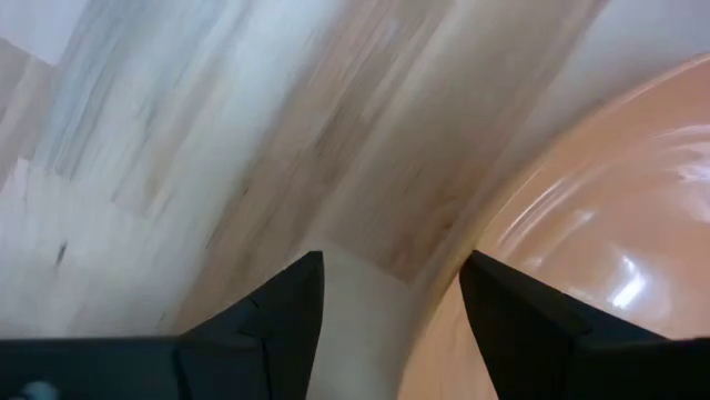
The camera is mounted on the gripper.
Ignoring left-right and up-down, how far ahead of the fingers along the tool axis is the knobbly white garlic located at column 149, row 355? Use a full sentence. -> There isn't a knobbly white garlic in this view.
